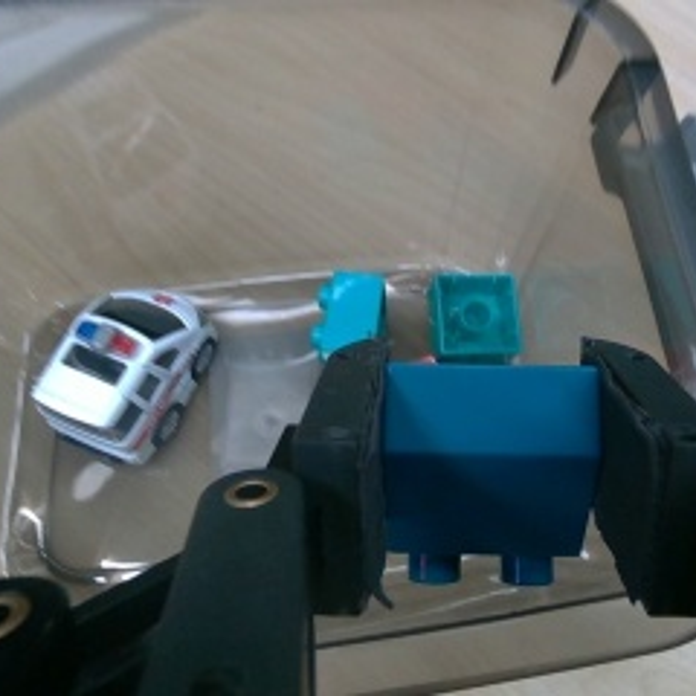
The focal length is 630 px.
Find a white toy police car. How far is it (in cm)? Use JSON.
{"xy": [129, 366], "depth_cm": 21.0}
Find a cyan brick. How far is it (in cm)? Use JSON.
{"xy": [346, 308], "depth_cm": 22.9}
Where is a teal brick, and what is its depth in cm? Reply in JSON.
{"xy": [477, 317], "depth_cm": 24.6}
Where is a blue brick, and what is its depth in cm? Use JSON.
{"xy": [485, 448], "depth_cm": 9.0}
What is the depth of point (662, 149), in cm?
15.0
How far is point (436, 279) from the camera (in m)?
0.24
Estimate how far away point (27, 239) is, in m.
0.27
